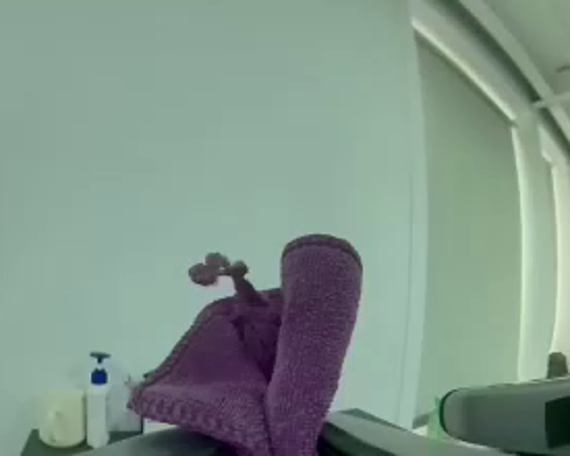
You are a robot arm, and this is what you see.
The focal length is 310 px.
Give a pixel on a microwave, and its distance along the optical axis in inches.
No microwave in view.
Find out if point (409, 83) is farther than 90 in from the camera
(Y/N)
N.
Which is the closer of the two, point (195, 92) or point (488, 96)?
point (195, 92)
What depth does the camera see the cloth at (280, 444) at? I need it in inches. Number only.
3.0
